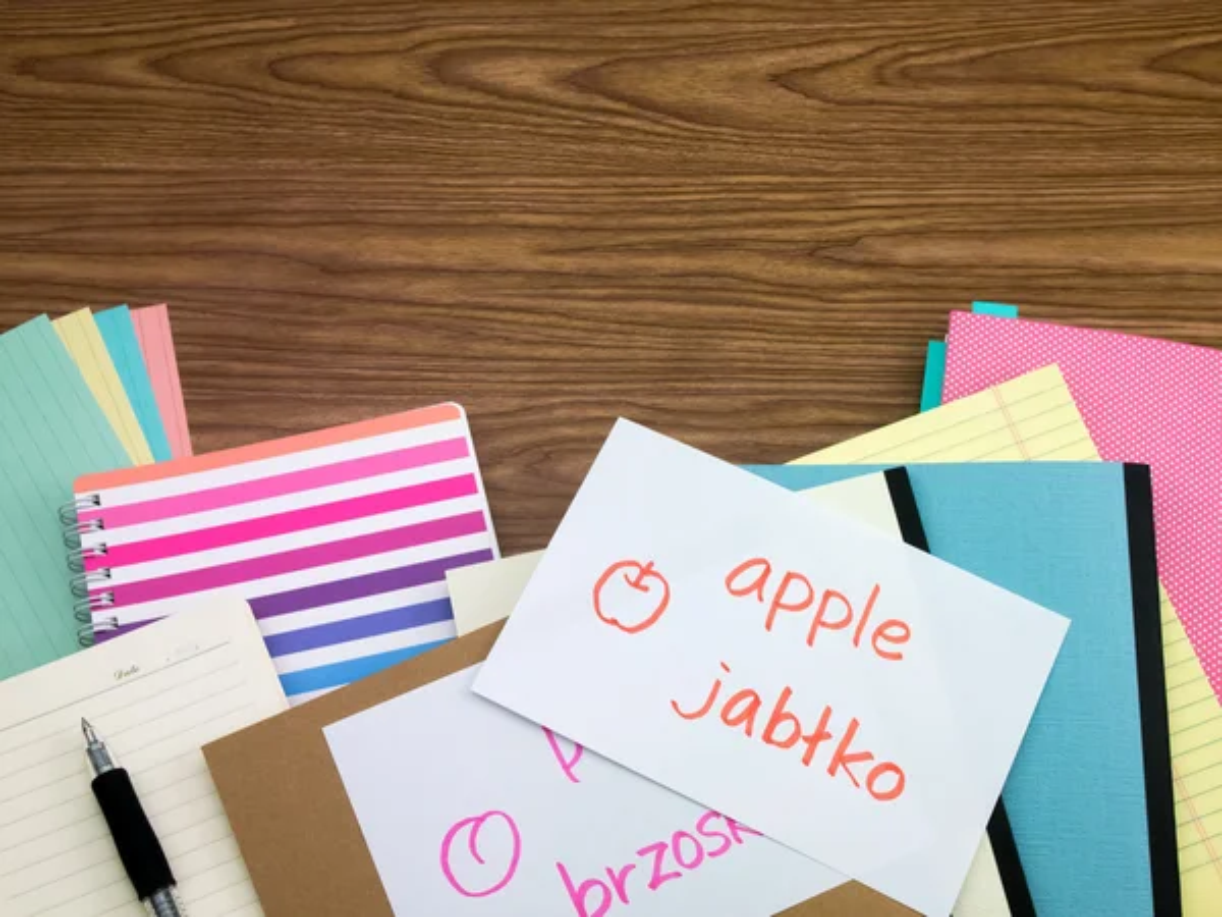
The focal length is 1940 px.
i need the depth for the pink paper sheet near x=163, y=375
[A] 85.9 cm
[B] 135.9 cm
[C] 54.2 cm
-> [C] 54.2 cm
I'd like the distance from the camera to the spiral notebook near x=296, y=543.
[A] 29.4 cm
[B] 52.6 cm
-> [B] 52.6 cm
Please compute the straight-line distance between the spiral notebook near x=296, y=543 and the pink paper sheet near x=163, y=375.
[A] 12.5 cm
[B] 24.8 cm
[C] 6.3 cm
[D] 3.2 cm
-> [C] 6.3 cm
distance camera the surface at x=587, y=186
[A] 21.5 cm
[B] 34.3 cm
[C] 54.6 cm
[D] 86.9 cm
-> [C] 54.6 cm
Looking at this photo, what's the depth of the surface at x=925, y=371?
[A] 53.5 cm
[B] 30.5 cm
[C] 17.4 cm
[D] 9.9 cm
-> [A] 53.5 cm
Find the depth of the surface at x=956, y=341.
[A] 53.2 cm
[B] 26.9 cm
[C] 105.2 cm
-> [A] 53.2 cm
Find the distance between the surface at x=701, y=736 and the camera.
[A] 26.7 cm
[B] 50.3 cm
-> [B] 50.3 cm
